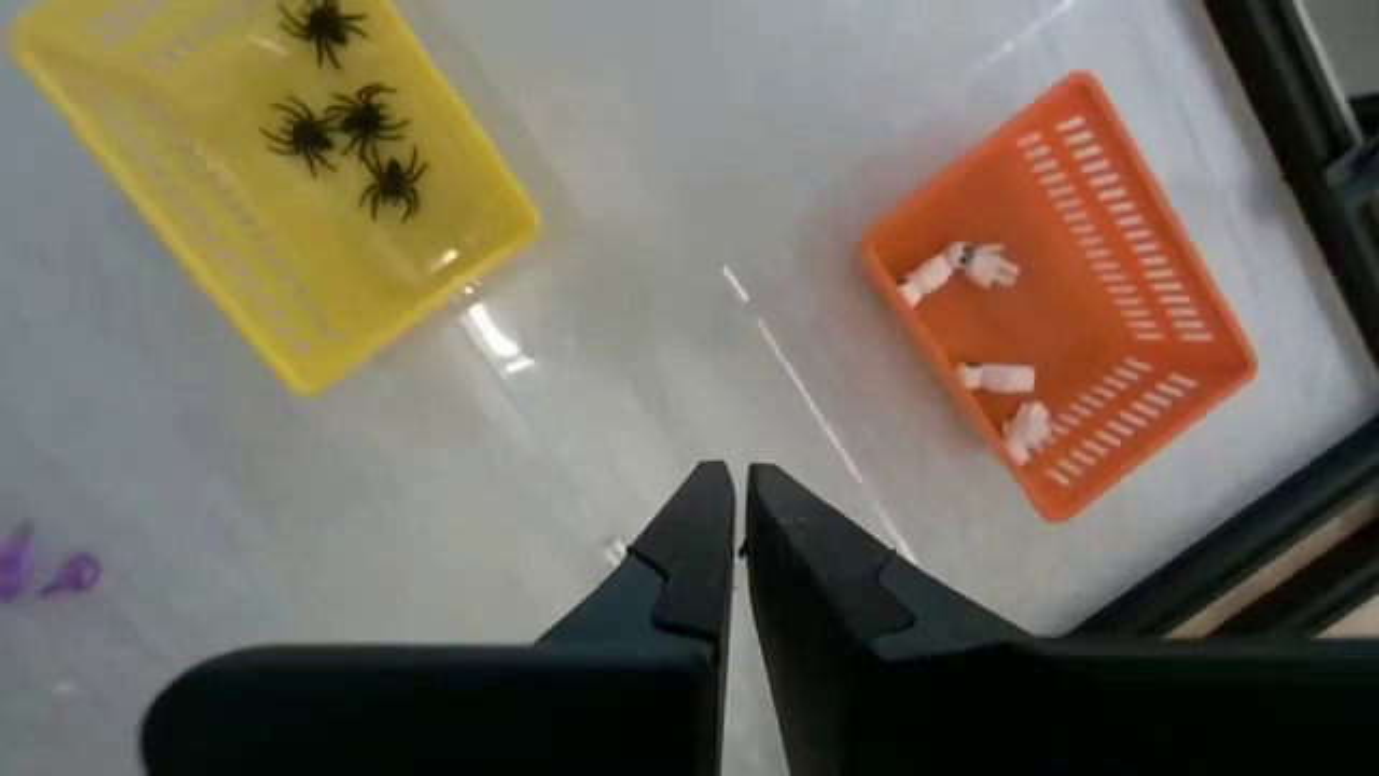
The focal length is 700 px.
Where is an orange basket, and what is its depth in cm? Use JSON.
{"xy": [1112, 315], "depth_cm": 34.1}
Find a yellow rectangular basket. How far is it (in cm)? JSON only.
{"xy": [164, 74], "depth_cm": 27.3}
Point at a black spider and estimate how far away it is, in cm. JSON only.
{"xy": [304, 141], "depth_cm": 29.2}
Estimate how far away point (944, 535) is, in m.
0.36
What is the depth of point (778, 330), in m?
0.33
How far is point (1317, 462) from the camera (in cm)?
36.9
